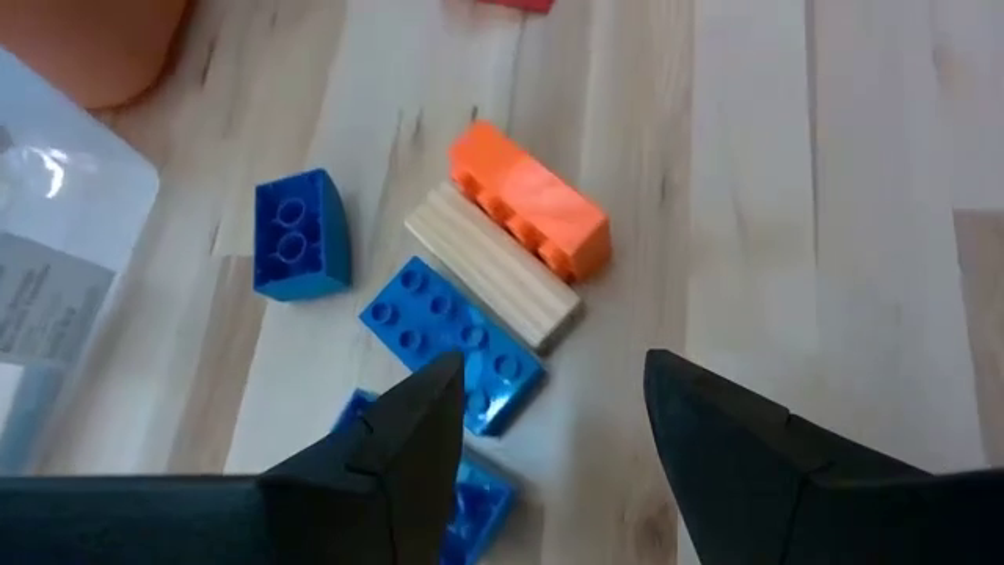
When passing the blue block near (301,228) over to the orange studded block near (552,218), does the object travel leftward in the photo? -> No.
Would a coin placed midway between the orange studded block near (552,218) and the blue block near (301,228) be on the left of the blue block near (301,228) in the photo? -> No.
